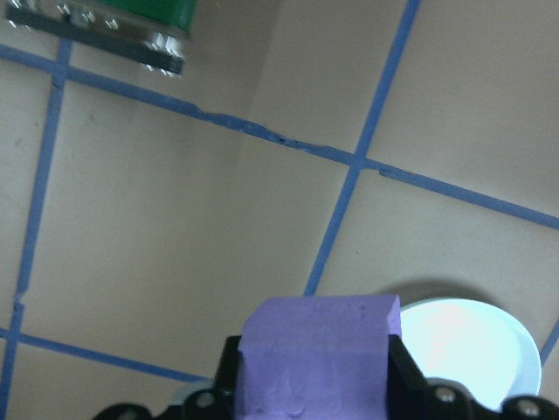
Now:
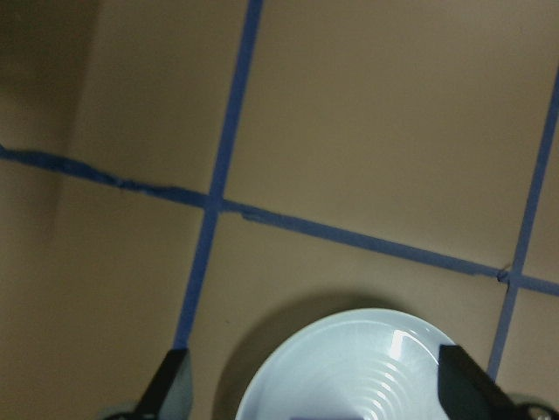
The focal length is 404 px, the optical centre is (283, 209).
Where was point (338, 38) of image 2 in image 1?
[485, 15]
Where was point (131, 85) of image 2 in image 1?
[300, 60]
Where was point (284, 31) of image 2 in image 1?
[436, 9]
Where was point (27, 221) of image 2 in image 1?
[217, 169]
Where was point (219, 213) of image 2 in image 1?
[361, 169]
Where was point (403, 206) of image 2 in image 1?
[517, 170]
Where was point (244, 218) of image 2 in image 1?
[380, 174]
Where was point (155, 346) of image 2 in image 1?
[303, 266]
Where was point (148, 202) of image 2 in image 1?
[306, 158]
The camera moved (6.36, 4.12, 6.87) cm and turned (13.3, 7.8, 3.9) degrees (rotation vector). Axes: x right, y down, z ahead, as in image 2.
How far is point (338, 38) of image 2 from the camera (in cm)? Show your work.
In image 1: (485, 15)
Lens distortion: small
With the camera's turn undone = (485, 15) rotated by (-13.3, -7.8, -3.9) degrees = (399, 118)
Disparity in y = 118 - 38 = 80 px
Pixels from centre = 118 - 209 = -91 px
Depth = (focal length * move down - pixels from centre * move ahead) / disparity = (404 * 4.12 - (-91) * 6.87) / 80 = (1664.48 - (-625.17)) / 80 = 2289.65 / 80 = 28.6 cm
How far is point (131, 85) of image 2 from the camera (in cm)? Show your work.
In image 1: (300, 60)
Lens distortion: small
With the camera's turn undone = (300, 60) rotated by (-13.3, -7.8, -3.9) degrees = (239, 160)
Disparity in x = 239 - 131 = 108 px
Pixels from centre = 239 - 283 = -44 px
Depth = (focal length * move right - pixels from centre * move ahead) / disparity = (404 * 6.36 - (-44) * 6.87) / 108 = (2569.44 - (-302.28)) / 108 = 2871.72 / 108 = 26.6 cm
